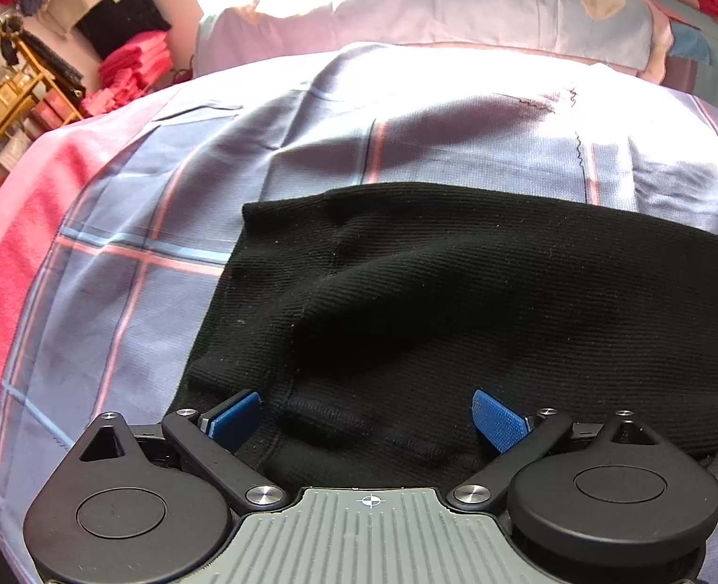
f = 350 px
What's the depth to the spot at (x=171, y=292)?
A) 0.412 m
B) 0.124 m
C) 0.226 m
C)
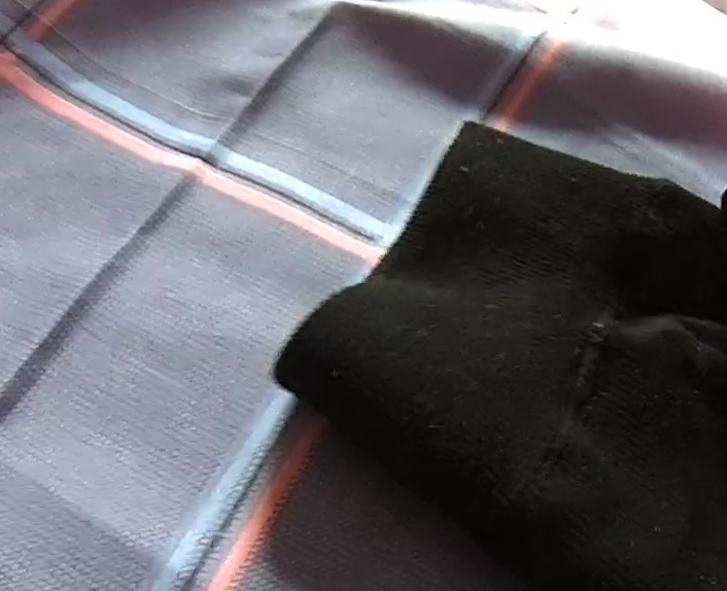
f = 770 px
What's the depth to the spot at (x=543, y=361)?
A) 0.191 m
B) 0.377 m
A)
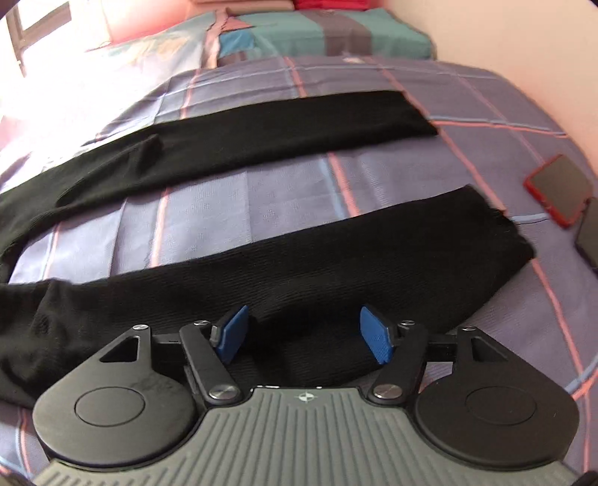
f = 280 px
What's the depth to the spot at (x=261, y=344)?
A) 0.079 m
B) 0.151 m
B)
